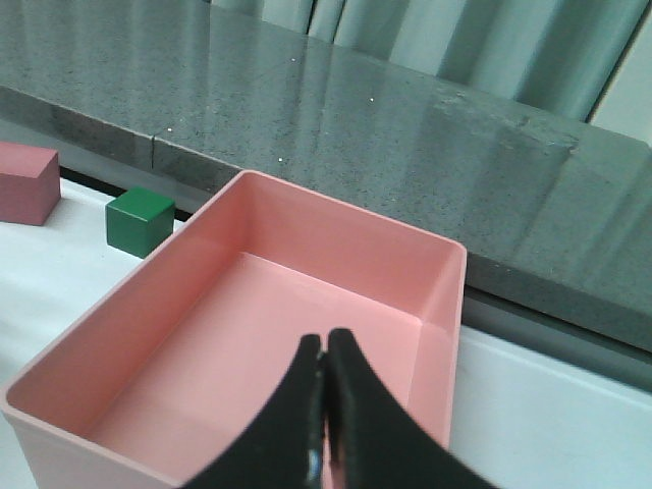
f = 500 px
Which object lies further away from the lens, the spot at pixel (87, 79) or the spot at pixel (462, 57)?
spot at pixel (462, 57)
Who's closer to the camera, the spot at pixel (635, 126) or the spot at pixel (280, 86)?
spot at pixel (280, 86)
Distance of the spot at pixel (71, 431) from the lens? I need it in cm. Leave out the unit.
33.3
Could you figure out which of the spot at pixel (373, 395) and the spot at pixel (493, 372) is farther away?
spot at pixel (493, 372)
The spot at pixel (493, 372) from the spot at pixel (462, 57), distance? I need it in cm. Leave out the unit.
76.4
